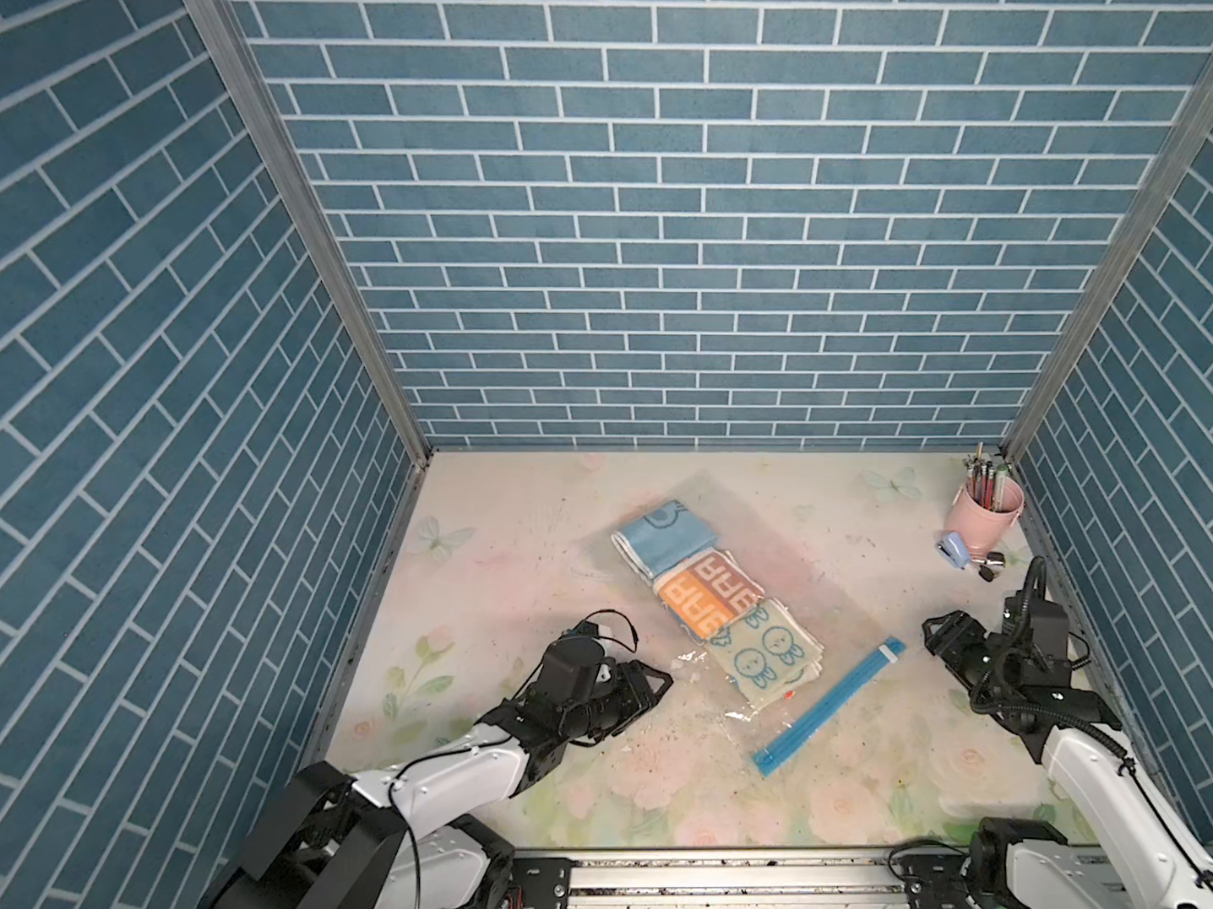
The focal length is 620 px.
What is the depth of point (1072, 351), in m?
1.073
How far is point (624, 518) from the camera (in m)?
1.118
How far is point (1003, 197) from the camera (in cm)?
89.3
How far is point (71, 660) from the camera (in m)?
0.559
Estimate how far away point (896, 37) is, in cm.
74.3
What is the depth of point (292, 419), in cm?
87.8
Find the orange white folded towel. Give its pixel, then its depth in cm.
(705, 597), 97.6 cm
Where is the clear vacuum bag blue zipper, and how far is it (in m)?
(775, 642), 0.947 m
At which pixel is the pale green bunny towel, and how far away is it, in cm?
(766, 654), 93.5 cm
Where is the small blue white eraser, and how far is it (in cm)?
(952, 546), 105.2 cm
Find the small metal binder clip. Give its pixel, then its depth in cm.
(993, 559), 107.0 cm
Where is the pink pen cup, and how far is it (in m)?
(983, 512), 1.008 m
